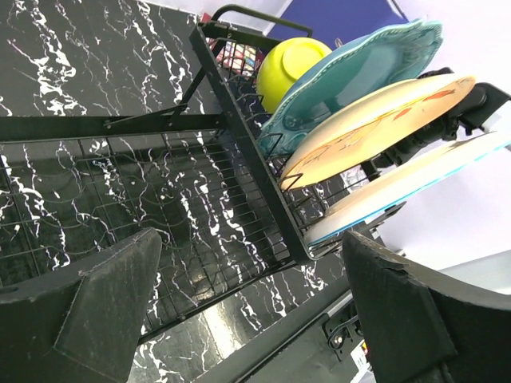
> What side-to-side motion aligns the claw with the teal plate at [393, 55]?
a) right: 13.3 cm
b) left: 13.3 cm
a
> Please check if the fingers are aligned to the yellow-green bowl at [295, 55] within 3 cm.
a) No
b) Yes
a
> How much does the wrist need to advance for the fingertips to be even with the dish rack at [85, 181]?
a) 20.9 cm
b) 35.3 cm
a
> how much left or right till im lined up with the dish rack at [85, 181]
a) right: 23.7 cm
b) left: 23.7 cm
b
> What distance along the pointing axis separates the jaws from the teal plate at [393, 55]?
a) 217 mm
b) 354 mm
a
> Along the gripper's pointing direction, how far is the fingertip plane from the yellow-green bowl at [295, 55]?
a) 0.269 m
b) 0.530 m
a
